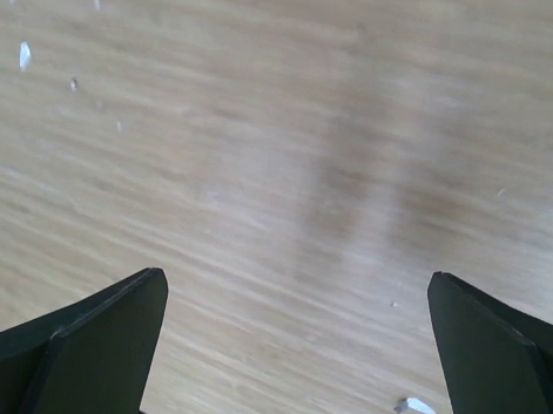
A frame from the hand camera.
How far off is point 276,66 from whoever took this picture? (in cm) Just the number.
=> 26.2
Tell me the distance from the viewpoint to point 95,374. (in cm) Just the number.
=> 10.2
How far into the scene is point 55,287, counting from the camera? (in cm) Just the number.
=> 34.9
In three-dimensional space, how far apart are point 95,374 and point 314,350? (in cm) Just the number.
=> 18.9
